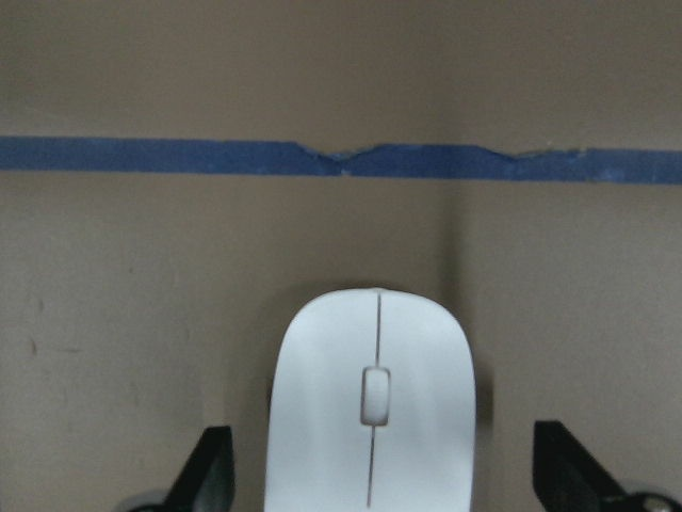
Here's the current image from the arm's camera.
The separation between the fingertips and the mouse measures 3 cm.
